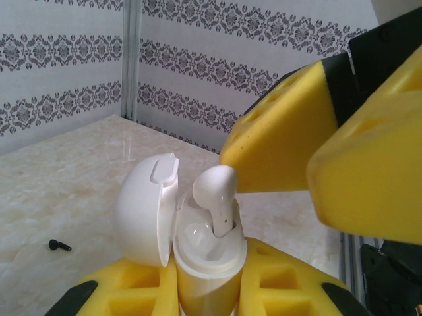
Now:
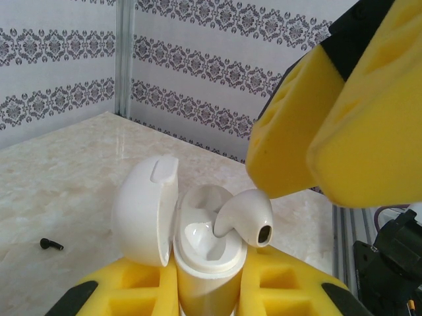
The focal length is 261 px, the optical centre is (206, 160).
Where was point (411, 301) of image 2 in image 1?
[420, 305]
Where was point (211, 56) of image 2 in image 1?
[217, 59]
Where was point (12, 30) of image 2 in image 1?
[22, 36]
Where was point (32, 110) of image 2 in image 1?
[41, 113]
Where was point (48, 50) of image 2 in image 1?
[57, 55]
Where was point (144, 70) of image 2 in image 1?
[151, 74]
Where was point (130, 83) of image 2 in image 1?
[137, 86]
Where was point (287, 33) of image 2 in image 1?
[293, 36]
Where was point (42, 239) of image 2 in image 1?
[51, 241]
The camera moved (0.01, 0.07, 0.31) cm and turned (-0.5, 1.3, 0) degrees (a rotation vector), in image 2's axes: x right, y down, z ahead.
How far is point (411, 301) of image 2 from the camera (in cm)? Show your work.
In image 1: (420, 305)
Lens distortion: small
Corrected for the turn = (420, 305) rotated by (0.5, -1.3, 0) degrees = (409, 299)
Disparity in x = 409 - 411 = -2 px, too small to triangulate
Estimated depth ≈ 42.0 cm
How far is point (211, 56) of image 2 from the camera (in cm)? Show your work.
In image 1: (217, 59)
Lens distortion: small
Corrected for the turn = (217, 59) rotated by (0.5, -1.3, 0) degrees = (211, 56)
Disparity in x = 211 - 211 = 0 px, too small to triangulate
Estimated depth ≈ 70.3 cm
